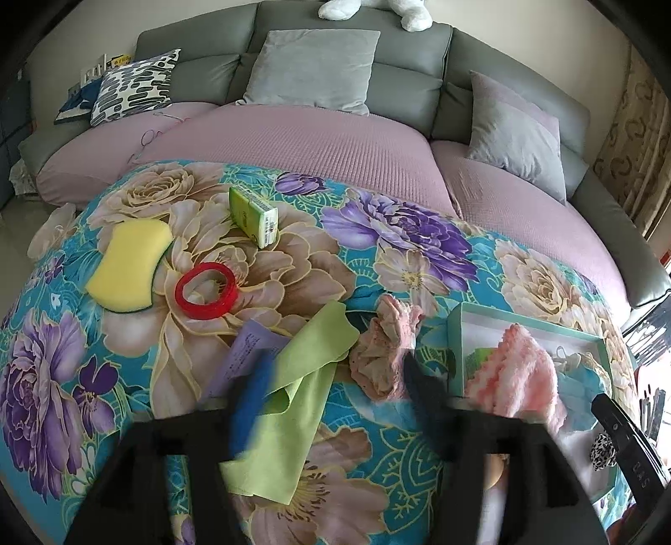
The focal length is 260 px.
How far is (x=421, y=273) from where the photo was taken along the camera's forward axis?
0.887ft

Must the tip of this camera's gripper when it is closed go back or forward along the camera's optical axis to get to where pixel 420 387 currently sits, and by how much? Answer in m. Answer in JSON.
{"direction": "back", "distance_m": 0.044}

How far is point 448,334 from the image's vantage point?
0.22 metres

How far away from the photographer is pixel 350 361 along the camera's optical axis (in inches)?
7.54

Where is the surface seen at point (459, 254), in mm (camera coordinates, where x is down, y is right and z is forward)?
(-44, 162, 304)

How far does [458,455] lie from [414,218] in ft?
1.06

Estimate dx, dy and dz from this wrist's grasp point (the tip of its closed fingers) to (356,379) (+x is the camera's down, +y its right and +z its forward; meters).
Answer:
(0.035, 0.017, 0.058)

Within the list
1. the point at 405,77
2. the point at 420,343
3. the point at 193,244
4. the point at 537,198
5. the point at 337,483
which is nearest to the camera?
the point at 337,483

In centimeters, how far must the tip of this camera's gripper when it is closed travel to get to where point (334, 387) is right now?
6.8

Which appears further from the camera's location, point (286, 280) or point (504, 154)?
point (504, 154)

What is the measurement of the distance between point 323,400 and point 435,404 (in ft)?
0.38

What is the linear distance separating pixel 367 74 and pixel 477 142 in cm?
39.7

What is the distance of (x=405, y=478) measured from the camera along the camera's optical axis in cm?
14.9

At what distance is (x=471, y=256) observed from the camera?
12.01 inches

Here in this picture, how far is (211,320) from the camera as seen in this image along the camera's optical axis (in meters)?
0.20

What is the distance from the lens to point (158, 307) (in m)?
0.20

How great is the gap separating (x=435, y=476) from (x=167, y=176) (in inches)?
19.91

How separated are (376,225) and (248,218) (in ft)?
0.51

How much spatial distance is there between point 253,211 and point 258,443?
0.20 metres

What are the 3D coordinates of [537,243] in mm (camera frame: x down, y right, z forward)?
(-91, 407, 395)

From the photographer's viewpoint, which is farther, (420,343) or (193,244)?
(193,244)

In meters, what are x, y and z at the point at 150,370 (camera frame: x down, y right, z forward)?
(0.068, -0.152, 0.166)

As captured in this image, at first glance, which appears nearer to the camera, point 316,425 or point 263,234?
point 316,425

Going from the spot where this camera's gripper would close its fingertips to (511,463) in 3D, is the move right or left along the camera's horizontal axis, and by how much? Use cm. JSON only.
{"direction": "right", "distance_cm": 5.5}

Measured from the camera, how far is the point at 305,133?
46.9 cm

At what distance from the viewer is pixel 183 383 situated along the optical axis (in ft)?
0.55

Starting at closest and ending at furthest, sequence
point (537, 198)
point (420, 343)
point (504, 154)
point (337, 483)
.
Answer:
point (337, 483), point (420, 343), point (537, 198), point (504, 154)
